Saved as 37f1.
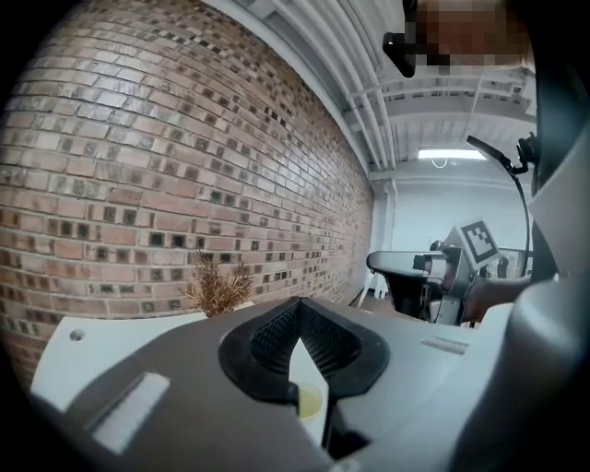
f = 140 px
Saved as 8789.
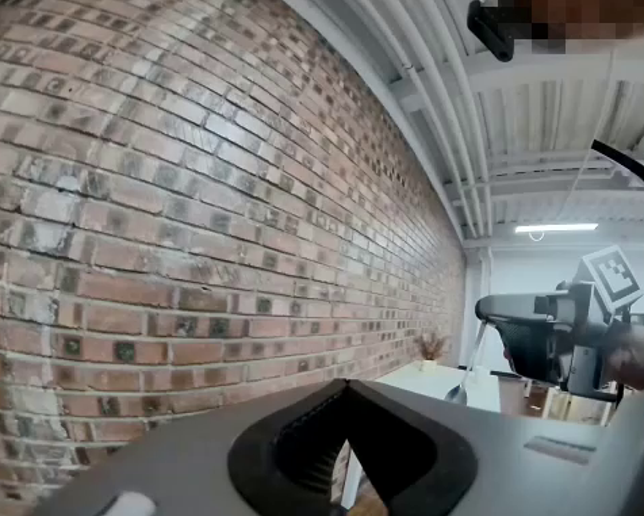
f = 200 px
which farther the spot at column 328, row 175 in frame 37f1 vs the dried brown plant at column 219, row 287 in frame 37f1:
The spot at column 328, row 175 in frame 37f1.
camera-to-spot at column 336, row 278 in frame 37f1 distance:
148.7 cm.
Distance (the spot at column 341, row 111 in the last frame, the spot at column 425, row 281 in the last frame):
130.3 cm.
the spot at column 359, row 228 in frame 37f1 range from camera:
203.7 cm.
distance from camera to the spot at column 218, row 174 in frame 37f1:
48.2 cm.
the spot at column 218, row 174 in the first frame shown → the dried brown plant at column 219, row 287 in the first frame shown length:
41.3 cm.
